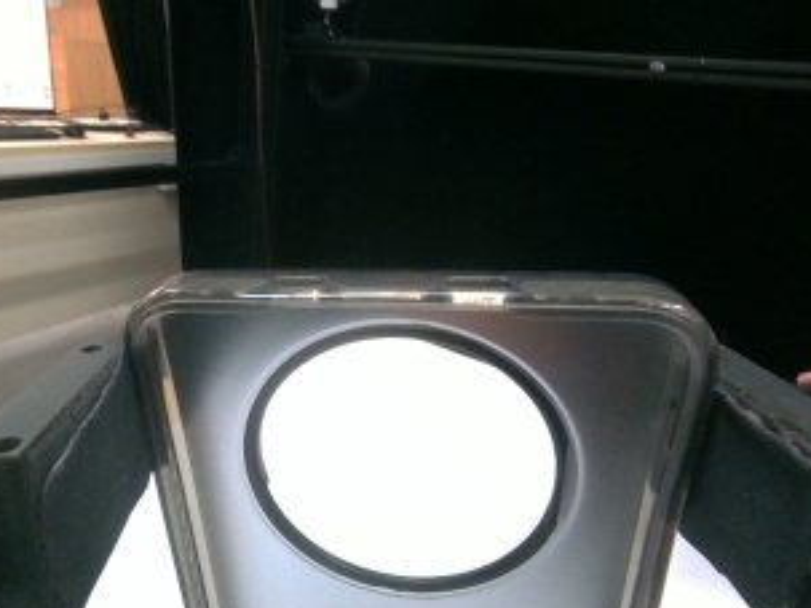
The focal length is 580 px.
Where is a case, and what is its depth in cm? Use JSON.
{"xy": [268, 395], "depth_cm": 8.6}
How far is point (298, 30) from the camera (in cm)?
149.3
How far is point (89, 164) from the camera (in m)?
1.54
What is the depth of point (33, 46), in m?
1.69
